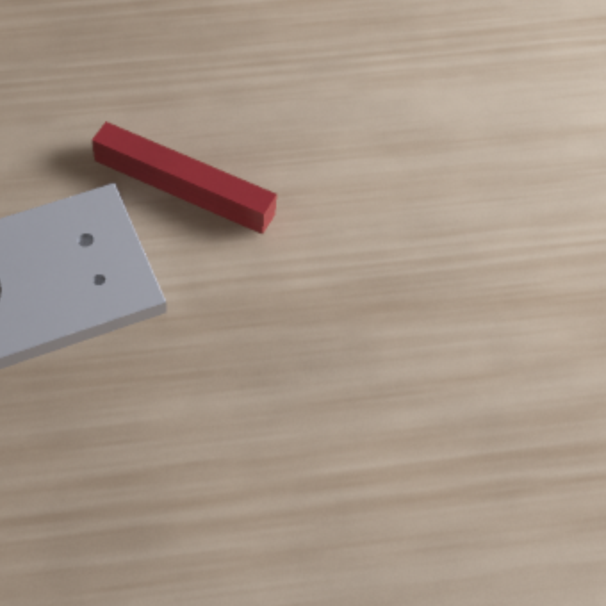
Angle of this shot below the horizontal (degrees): 58
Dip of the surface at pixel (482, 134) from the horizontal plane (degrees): 0
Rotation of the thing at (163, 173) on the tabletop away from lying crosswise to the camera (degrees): 26
